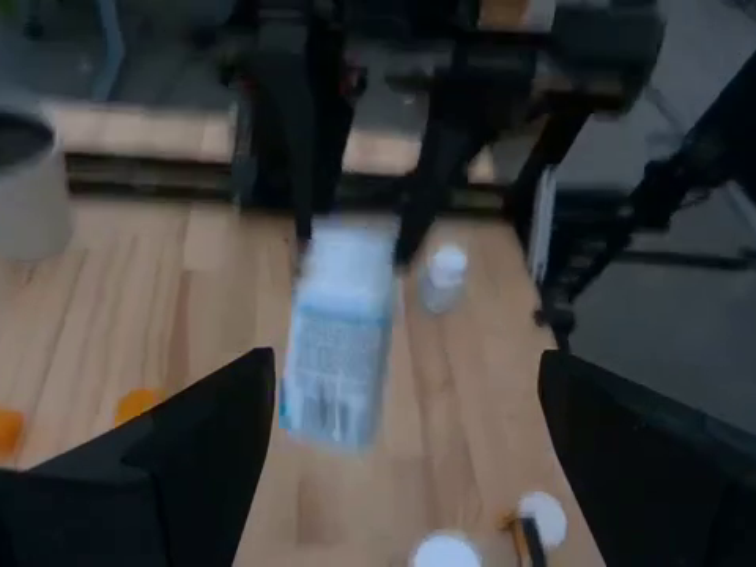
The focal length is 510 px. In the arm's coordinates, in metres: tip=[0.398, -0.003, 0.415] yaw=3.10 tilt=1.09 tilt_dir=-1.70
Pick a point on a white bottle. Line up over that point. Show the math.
White bottle: at (340, 320)
Spot straight below the gripper: below the picture
Gap right in the picture ≈ -0.012 m
Gap up in the picture ≈ 0.061 m
Picture right, in the arm's axes = (cos(yaw), sin(yaw)) = (cos(3.10), sin(3.10)) = (-0.999, 0.042)
Picture up, in the arm's axes = (-sin(yaw), cos(yaw)) = (-0.042, -0.999)
Move = gap right × picture right + gap up × picture up = -0.012 × (-0.999, 0.042) + 0.061 × (-0.042, -0.999) = (0.009, -0.061) m
Target = tip + move = (0.398, -0.003) + (0.009, -0.061) = (0.407, -0.064) m
Length of the move = √(0.009² + (-0.061)²) = 0.062 m
Lined up already (within 0.02 m)? 0.062 ≥ 0.02, so no
